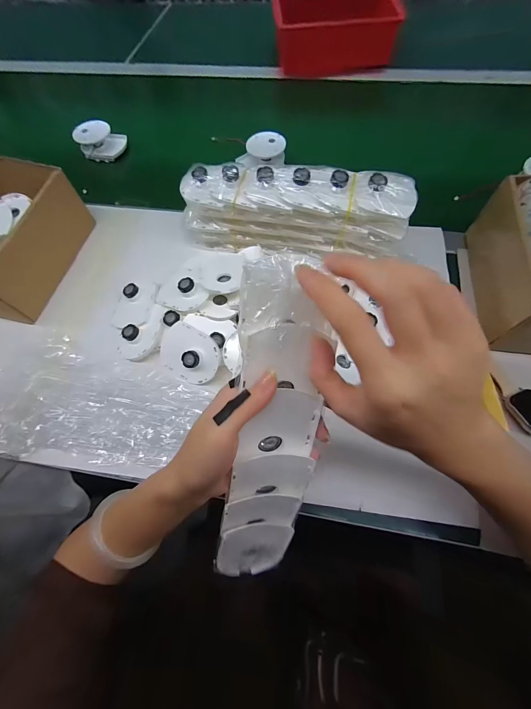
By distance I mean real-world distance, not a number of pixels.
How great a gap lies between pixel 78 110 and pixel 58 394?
82.09 inches

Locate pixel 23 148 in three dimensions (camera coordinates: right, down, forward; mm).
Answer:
(-1202, -1023, 1477)

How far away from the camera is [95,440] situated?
1.043 ft

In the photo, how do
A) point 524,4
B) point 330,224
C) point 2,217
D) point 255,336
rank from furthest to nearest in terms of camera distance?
point 524,4
point 2,217
point 330,224
point 255,336

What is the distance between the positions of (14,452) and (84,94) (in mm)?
2145

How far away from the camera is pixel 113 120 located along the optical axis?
1.778 m

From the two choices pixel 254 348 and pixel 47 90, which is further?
pixel 47 90

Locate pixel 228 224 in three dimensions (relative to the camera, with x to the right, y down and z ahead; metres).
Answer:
(-0.047, -0.166, 0.379)

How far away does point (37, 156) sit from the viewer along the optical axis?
1559 millimetres

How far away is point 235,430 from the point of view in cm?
17.4

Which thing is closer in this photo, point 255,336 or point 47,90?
point 255,336

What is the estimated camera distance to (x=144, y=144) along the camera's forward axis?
1933 mm

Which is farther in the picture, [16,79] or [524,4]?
[16,79]

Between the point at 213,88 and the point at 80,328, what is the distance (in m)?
1.998

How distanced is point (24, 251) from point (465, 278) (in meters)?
0.558

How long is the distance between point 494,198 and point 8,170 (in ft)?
2.305

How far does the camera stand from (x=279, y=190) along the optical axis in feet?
1.088

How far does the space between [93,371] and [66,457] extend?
0.099 m

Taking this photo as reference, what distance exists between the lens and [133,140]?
1.897 m

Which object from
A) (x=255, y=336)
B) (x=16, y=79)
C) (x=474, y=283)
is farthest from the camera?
(x=16, y=79)

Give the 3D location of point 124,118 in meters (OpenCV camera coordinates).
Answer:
(-0.855, -1.431, 1.806)

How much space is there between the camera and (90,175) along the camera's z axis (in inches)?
72.71

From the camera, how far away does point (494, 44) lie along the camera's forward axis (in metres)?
0.732
